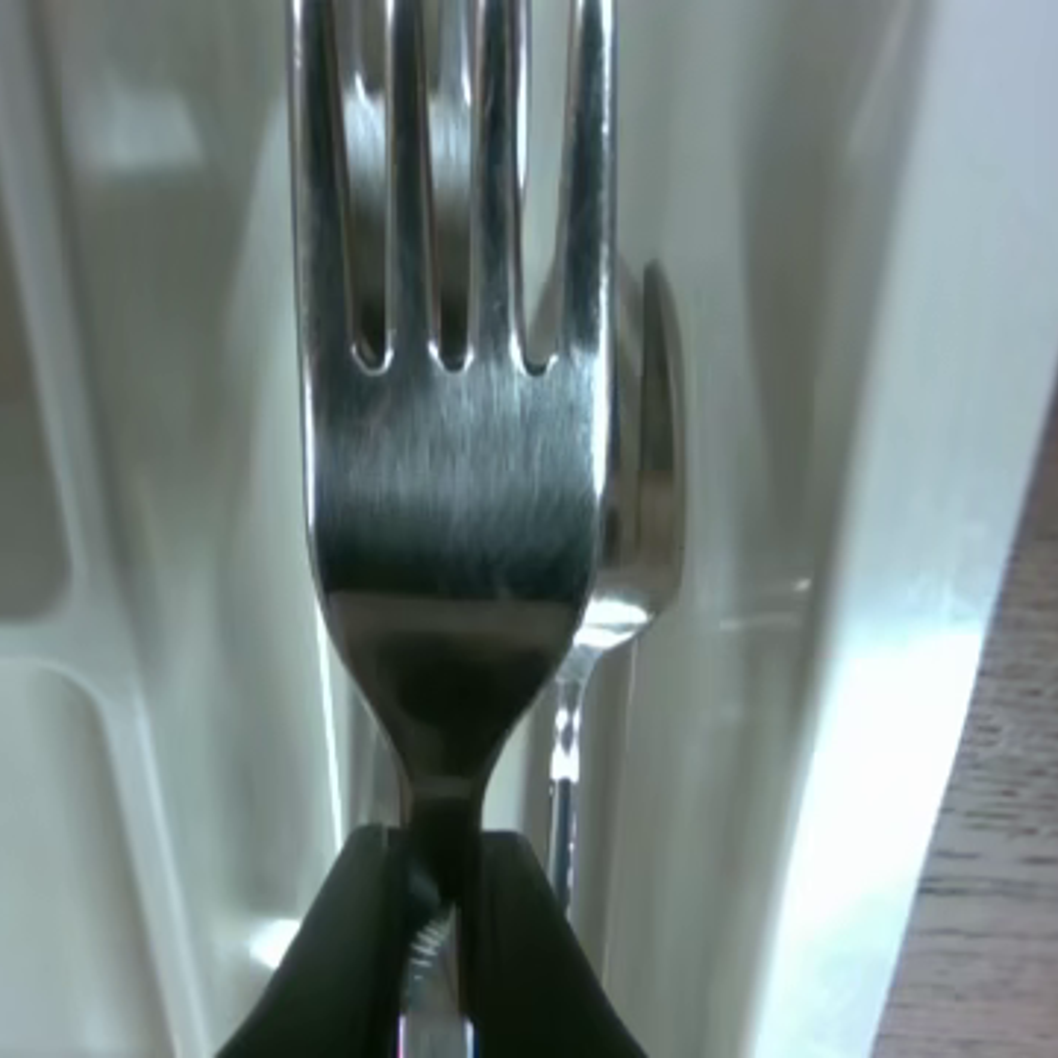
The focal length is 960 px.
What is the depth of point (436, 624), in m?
0.086
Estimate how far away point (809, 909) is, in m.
0.113
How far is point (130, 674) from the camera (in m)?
0.108
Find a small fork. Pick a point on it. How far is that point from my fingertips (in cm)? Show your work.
Where the fingertips would meet: pixel (427, 875), depth ≈ 9.5 cm
Small fork: pixel (454, 436), depth ≈ 8.3 cm
Forward = object depth - fingertip depth = 8.3 - 9.5 = -1.2 cm
Right of the fingertips ≈ 0.2 cm
Down from the fingertips ≈ -4.3 cm
Distance = √(forward² + right² + down²) = √((-1.2)² + 0.2² + (-4.3)²) = 4.5 cm
